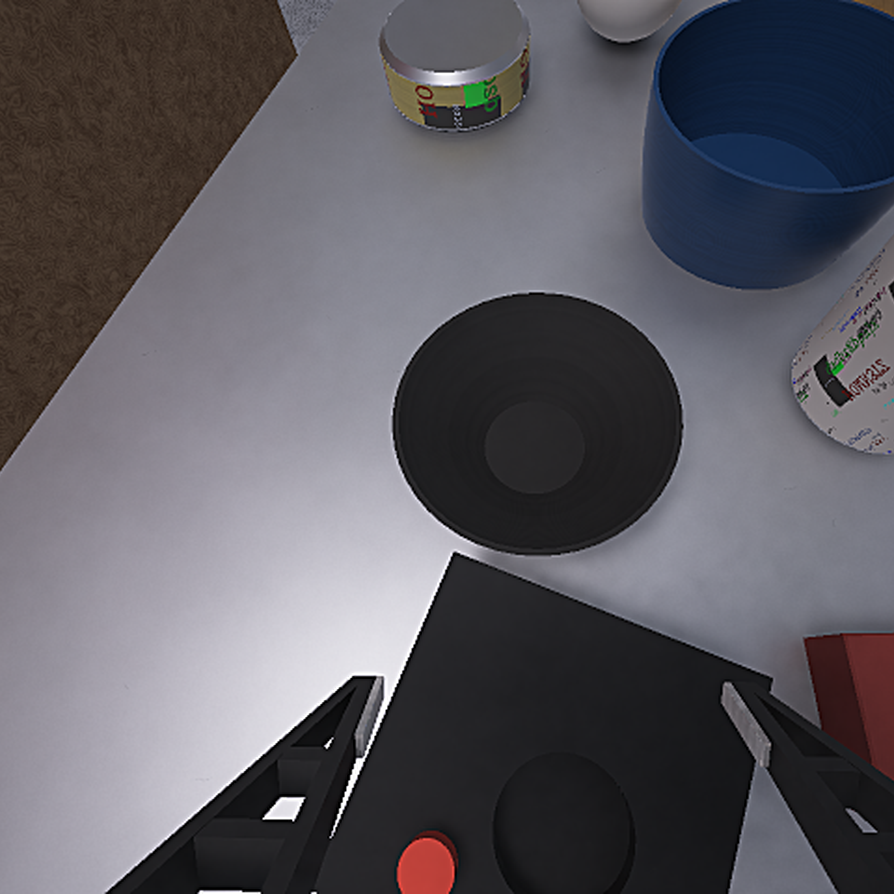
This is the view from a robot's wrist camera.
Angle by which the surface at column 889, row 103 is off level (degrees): 85°
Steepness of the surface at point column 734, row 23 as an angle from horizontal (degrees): 88°
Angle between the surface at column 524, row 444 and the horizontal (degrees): 0°
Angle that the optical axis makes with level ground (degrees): 67°
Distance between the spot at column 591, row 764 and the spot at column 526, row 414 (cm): 14 centimetres
